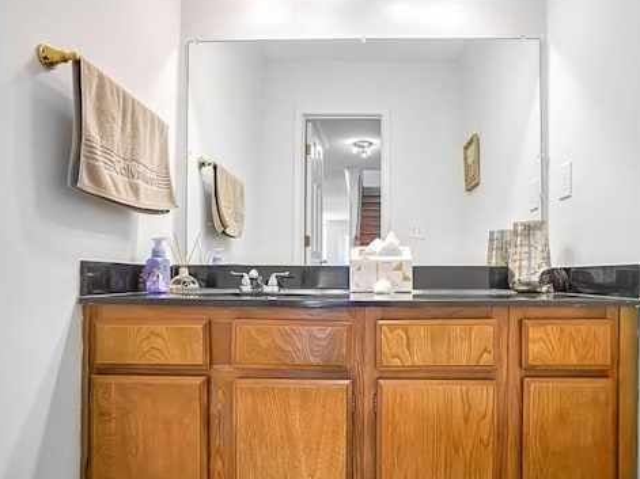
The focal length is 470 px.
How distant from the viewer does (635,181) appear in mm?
1226

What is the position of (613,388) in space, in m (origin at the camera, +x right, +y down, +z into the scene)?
(0.77, 0.39, 1.18)

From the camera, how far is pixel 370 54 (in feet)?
6.28

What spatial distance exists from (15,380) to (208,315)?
1.46 feet

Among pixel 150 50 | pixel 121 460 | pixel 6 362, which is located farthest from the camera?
pixel 150 50

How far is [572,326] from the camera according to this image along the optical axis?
1208 millimetres

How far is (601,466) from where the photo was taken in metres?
1.16

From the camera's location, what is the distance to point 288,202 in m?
1.93

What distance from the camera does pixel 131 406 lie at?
50.9 inches

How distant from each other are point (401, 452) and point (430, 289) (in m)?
0.75

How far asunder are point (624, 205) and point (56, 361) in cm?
157

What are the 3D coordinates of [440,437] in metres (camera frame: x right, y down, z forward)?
(0.32, 0.52, 1.20)

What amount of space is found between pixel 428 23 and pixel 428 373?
141 centimetres

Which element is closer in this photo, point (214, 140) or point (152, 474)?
point (152, 474)

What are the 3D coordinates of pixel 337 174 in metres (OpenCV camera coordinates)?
(0.07, -0.26, 1.89)

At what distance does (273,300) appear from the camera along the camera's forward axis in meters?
1.28

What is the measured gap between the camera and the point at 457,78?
73.9 inches

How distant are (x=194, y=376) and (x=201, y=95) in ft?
3.92

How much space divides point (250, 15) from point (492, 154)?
1123 mm

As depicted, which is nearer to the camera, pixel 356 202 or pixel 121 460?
pixel 121 460

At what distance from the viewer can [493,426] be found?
120 centimetres

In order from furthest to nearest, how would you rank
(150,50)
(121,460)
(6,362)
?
1. (150,50)
2. (121,460)
3. (6,362)

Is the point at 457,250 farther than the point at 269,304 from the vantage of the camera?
Yes
